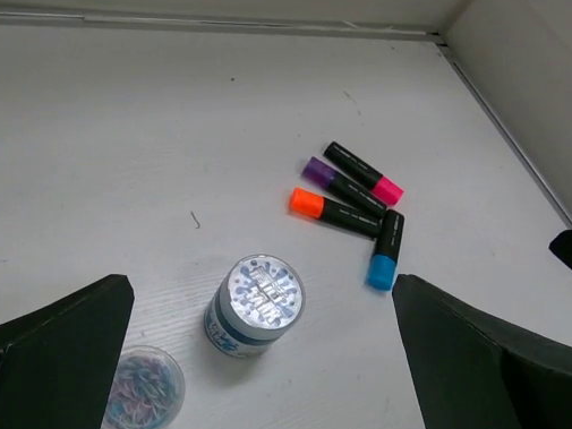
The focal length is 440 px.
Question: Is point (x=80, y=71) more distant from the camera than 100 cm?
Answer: no

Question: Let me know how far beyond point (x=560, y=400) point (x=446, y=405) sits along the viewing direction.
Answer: 4.1 cm

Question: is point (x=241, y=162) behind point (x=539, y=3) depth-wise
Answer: no

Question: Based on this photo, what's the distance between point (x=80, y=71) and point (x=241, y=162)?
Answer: 19.3 cm

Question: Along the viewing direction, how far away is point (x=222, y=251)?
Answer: 41.5 cm

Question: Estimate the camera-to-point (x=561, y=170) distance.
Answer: 71.8 cm

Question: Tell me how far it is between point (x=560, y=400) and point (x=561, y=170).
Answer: 77.5 cm

